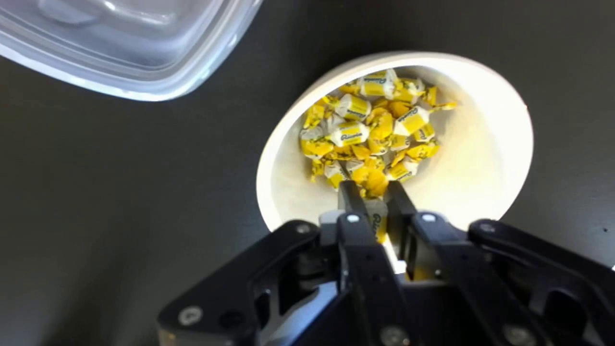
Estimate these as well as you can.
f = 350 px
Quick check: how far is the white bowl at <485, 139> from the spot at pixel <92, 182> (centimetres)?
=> ~29.6 cm.
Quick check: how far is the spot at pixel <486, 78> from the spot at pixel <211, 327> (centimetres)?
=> ~17.2 cm.
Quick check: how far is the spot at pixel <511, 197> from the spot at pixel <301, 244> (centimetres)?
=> ~17.2 cm.
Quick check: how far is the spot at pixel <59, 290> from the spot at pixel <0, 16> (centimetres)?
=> ~27.7 cm.
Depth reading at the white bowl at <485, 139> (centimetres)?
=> ~22.6 cm.
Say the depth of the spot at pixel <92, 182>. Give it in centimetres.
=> ~28.6 cm.
